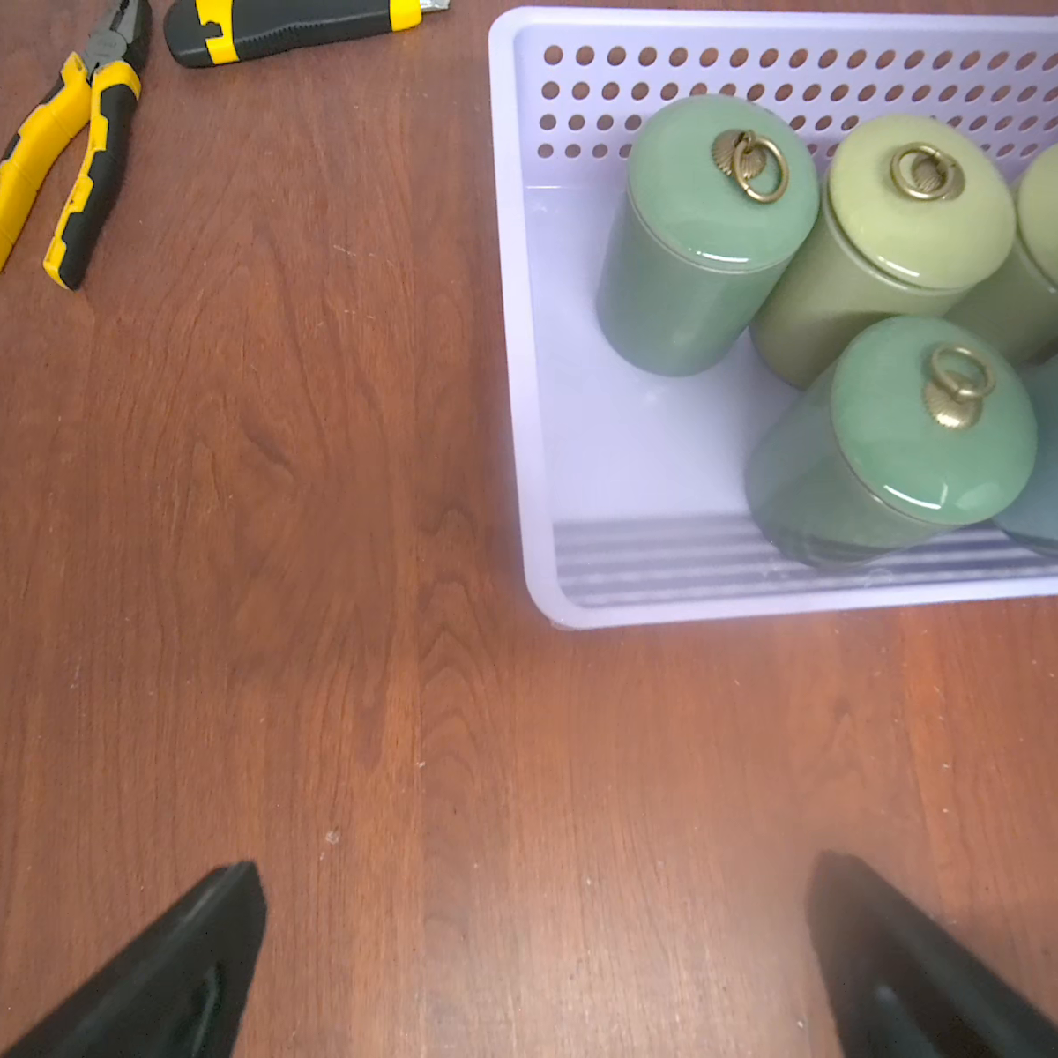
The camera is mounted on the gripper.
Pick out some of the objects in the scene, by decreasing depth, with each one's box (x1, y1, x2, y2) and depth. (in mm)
- green ceramic jar: [751, 115, 1015, 388]; 235 mm
- green ceramic jar: [597, 95, 817, 376]; 232 mm
- green ceramic jar: [746, 317, 1037, 565]; 212 mm

